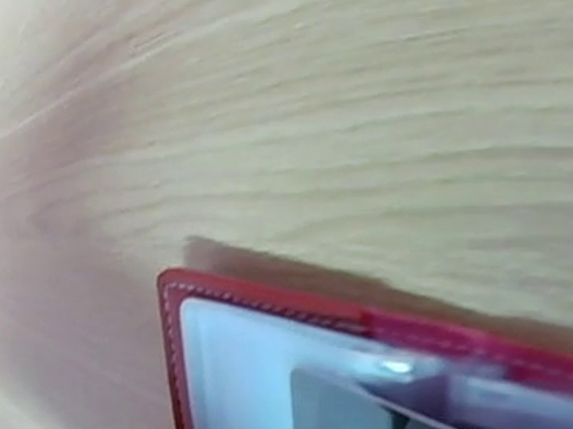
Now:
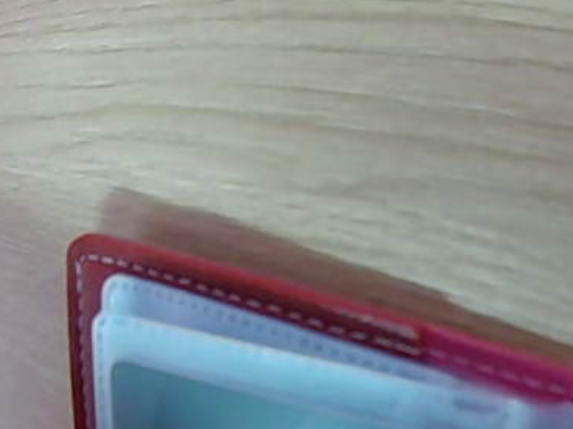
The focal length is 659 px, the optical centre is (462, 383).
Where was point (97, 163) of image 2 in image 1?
[163, 238]
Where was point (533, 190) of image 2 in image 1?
[395, 210]
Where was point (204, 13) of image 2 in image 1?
[207, 125]
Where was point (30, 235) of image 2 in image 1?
[129, 294]
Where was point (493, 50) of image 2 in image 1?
[359, 119]
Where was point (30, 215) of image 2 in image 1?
[128, 279]
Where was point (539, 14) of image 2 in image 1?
[380, 86]
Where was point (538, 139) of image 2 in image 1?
[392, 174]
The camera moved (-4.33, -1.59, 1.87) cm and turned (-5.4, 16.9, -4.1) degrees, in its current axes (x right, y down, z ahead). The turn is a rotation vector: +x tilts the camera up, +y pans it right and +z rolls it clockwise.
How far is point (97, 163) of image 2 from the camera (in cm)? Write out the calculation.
Match in image 1: (163, 238)
Lens distortion: too large to triangulate
Depth by eye ≈ 8.9 cm
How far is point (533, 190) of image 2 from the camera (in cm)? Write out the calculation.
Match in image 1: (395, 210)
Lens distortion: too large to triangulate
Depth by eye ≈ 6.9 cm
